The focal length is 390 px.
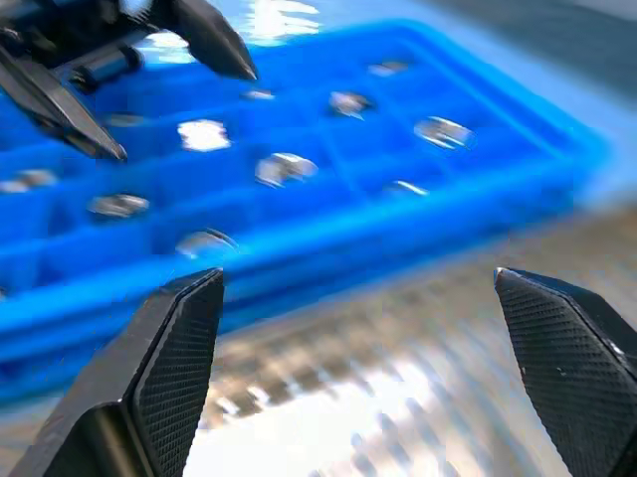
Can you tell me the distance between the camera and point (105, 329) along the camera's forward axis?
151mm

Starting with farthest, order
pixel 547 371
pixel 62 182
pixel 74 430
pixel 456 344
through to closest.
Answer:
pixel 62 182, pixel 456 344, pixel 547 371, pixel 74 430

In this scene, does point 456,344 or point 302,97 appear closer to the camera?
point 456,344

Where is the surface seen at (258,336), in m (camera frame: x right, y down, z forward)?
(-0.026, 0.047, 0.185)

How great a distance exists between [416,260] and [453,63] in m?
0.17

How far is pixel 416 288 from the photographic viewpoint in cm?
19.7

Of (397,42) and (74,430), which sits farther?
(397,42)

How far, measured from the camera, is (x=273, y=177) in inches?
9.08

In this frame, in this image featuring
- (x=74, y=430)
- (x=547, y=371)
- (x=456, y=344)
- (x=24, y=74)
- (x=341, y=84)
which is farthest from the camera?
(x=341, y=84)

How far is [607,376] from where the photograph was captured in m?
0.06

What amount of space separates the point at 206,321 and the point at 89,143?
0.337 ft

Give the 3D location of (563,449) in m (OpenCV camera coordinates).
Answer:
(0.049, 0.041, 0.075)

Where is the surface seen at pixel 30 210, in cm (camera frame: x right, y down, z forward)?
(-15.9, -1.5, 21.8)

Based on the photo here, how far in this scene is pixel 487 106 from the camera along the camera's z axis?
247 mm

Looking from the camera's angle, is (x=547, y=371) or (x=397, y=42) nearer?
(x=547, y=371)

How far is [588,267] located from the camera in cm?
20.0

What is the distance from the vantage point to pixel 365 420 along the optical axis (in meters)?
0.16

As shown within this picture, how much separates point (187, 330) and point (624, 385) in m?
0.07

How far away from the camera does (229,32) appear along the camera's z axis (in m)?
0.18

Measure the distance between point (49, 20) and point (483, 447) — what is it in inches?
9.98

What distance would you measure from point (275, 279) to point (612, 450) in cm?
12.7

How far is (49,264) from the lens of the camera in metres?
0.19
